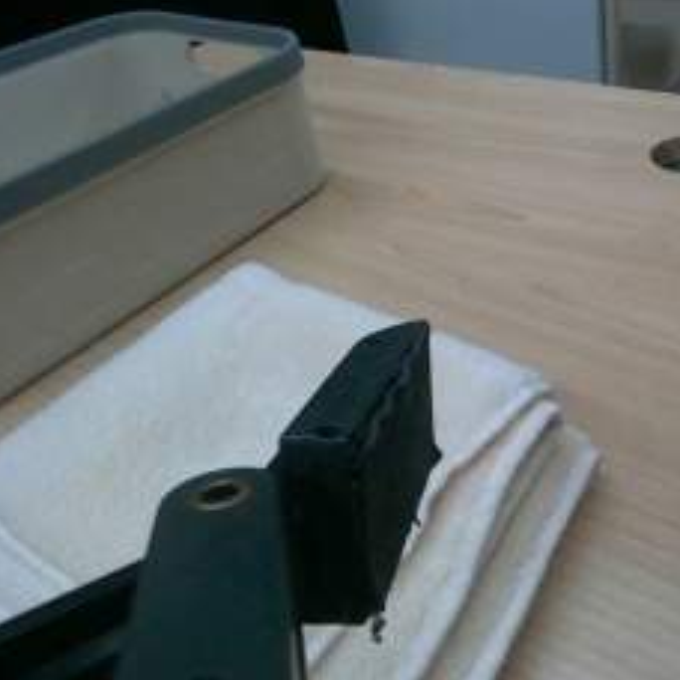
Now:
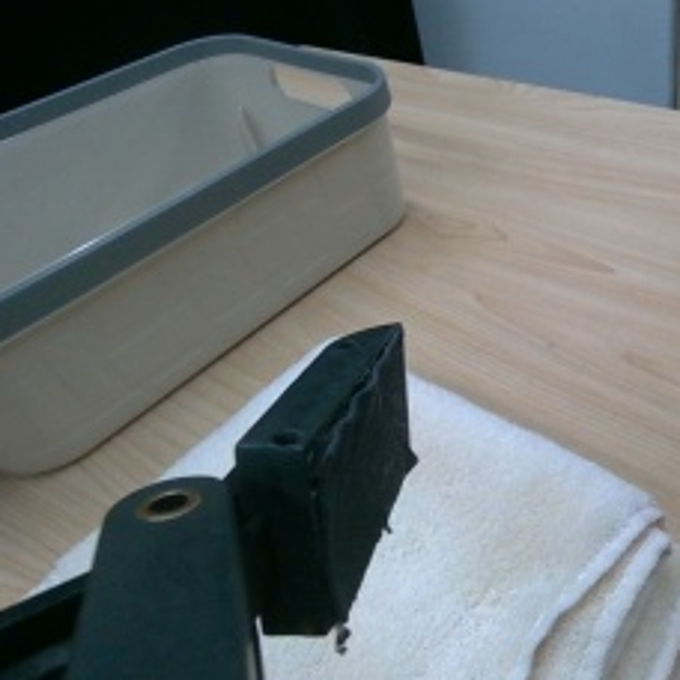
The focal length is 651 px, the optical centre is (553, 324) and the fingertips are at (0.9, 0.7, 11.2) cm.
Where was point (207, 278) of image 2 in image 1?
[119, 227]
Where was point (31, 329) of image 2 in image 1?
out of view
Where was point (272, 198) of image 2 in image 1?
[185, 150]
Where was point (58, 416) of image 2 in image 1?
out of view
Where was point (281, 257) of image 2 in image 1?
[198, 212]
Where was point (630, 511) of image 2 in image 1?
[520, 387]
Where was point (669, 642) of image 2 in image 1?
[562, 506]
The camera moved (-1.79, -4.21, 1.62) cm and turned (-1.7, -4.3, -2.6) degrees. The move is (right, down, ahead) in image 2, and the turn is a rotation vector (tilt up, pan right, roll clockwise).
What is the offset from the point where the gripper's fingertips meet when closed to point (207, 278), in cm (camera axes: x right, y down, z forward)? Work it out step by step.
Match in image 1: (119, 227)
Lens distortion: small
Without the rotation = (119, 227) rotated by (1.7, 4.3, 2.6) degrees = (189, 194)
Disparity in y = 194 - 278 = -84 px
Pixels from centre = 194 - 324 = -130 px
Depth = (focal length × move down - pixels from centre × move ahead) / disparity = (651 × (-4.21) - (-130) × 1.62) / (-84) = (-2740.71 - (-210.6)) / (-84) = -2530.11 / (-84) = 30.1 cm
Right of the camera = (x - centre x) × depth / focal length = (207 - 553) × 30.1 / 651 = -16.0 cm
Down from the camera = (y - centre y) × depth / focal length = (278 - 324) × 30.1 / 651 = -2.1 cm
Offset = (right, down, depth) - fingertips = (-16.0, -2.1, 30.1) - (0.9, 0.7, 11.2) = (-16.9, -2.8, 18.9) cm
Is that point where the fingertips would close? no
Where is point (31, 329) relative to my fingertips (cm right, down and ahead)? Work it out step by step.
Match in image 1: out of view, so can't triangulate
Estimated depth ≈ 24.6 cm
Right of the camera ≈ -20.0 cm
Down from the camera ≈ 0.2 cm
Offset = (right, down, depth) - fingertips = (-20.0, 0.2, 24.6) - (0.9, 0.7, 11.2) = (-20.9, -0.5, 13.4) cm
Is that point where the fingertips would close? no
